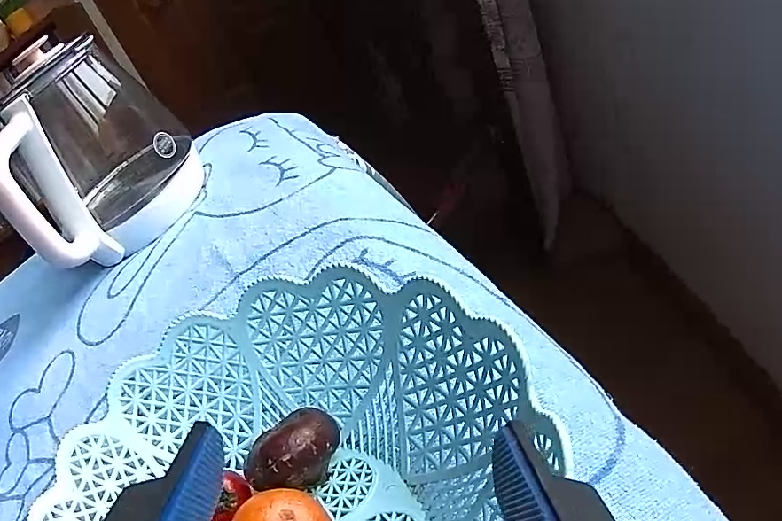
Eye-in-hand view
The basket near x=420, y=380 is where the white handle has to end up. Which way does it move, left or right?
right
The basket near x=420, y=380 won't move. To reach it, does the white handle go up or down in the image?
down
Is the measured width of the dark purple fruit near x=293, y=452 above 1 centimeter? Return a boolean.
true
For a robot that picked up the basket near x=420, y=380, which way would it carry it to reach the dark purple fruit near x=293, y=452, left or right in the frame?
left
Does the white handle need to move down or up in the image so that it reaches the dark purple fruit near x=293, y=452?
down
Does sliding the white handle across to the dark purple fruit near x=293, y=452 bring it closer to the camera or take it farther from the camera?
closer
